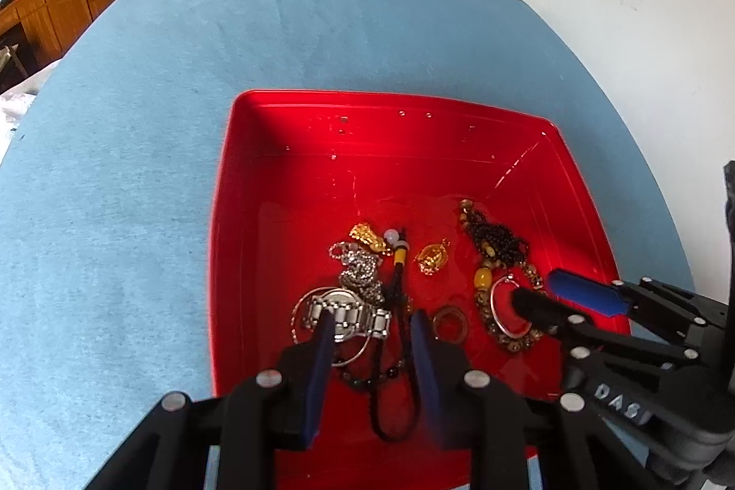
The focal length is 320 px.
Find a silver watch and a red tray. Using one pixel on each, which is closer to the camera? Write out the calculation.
Silver watch: at (356, 317), depth ≈ 17.6 cm
Red tray: at (313, 164), depth ≈ 23.6 cm
Compare the depths: 17.6 < 23.6
Answer: silver watch
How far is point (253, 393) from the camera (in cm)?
7.2
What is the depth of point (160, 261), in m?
0.18
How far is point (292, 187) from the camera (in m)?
0.22
